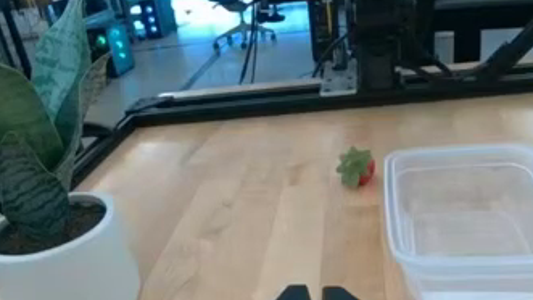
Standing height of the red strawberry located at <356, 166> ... 2.7cm
